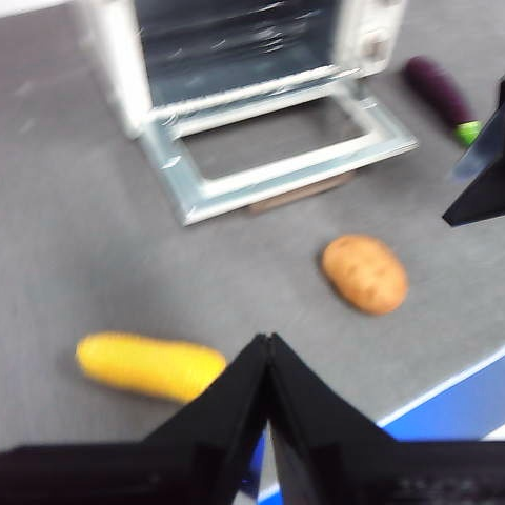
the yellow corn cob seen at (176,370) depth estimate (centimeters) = 39
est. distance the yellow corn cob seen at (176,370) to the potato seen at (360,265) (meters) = 0.20
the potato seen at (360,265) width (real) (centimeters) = 9
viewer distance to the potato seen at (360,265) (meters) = 0.47
